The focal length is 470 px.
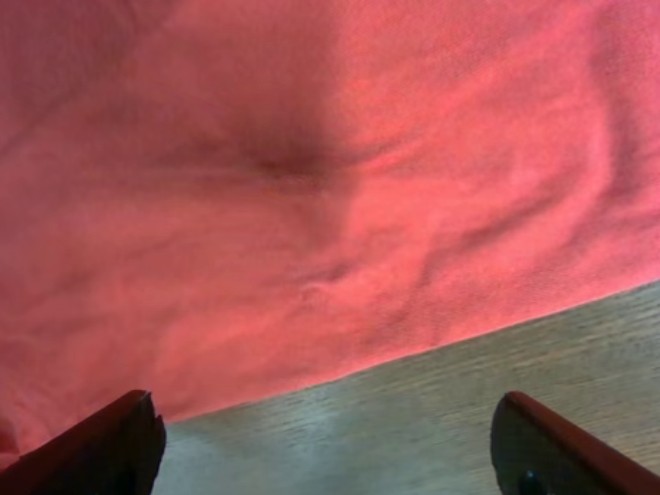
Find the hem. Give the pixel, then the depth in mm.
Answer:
(350, 363), 190 mm

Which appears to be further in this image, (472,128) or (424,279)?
(424,279)

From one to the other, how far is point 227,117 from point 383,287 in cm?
8.0

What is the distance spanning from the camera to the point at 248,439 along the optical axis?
0.763 feet

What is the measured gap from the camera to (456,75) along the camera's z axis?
0.432ft

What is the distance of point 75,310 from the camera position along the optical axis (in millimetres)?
223

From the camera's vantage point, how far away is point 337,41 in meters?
0.136

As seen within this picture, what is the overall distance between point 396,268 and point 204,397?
0.123m

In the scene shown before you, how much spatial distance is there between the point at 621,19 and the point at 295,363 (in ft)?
0.528

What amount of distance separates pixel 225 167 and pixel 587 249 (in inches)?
4.80

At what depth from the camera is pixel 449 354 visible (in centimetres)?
17.6

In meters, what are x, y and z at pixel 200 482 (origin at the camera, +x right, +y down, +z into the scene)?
(-0.073, 0.133, 0.262)

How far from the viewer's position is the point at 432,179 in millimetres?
147

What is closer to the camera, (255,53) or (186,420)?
(255,53)

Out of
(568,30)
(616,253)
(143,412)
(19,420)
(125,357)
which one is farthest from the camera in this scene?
(19,420)

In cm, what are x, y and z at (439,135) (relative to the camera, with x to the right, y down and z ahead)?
(3.3, -3.4, 14.0)

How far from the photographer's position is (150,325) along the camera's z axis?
21.3 cm

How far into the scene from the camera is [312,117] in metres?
0.148
